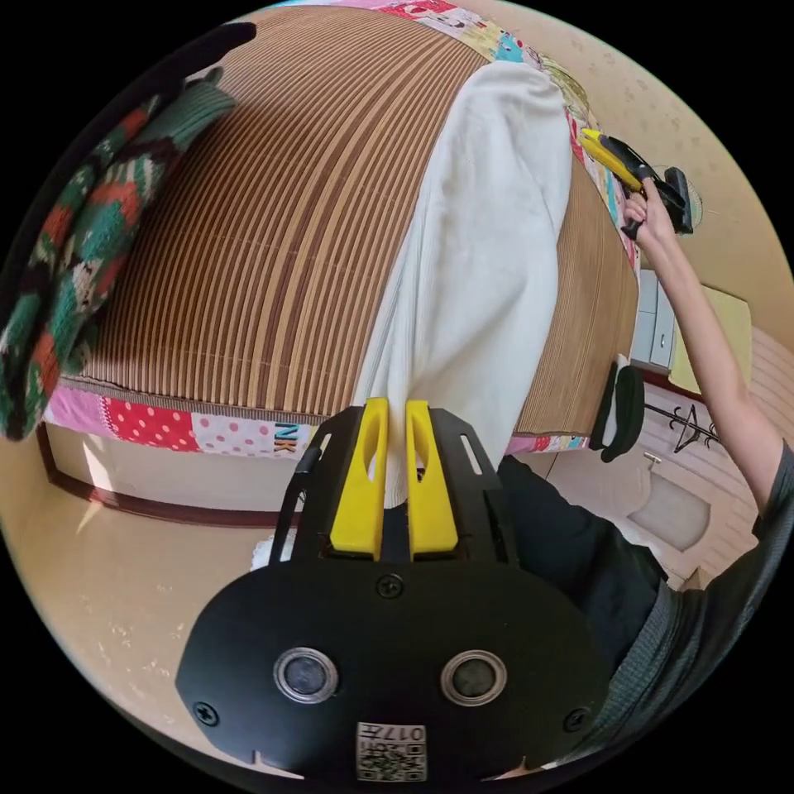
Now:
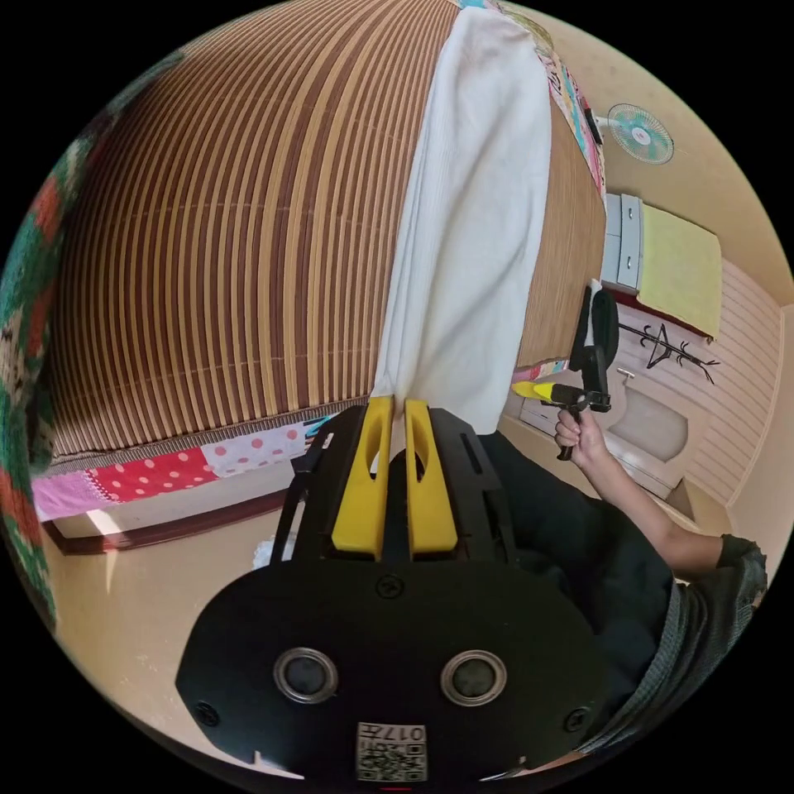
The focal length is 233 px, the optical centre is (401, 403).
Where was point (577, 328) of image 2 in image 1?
[600, 405]
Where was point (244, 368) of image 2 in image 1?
[238, 363]
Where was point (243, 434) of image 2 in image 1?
[225, 415]
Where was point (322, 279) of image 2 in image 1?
[313, 309]
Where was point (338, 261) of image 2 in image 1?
[329, 298]
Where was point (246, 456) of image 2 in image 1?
[224, 435]
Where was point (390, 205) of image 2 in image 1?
[383, 257]
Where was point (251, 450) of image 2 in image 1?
[228, 432]
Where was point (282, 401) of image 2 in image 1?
[261, 398]
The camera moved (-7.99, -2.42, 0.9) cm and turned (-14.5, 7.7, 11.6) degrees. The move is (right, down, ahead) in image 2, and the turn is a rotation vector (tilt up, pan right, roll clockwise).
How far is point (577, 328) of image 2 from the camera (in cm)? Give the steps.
Same point in image 1: (600, 405)
Lens distortion: too large to triangulate
Depth by eye ≈ 81.1 cm
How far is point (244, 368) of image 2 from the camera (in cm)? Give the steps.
Same point in image 1: (238, 363)
Lens distortion: too large to triangulate
Depth by eye ≈ 16.6 cm
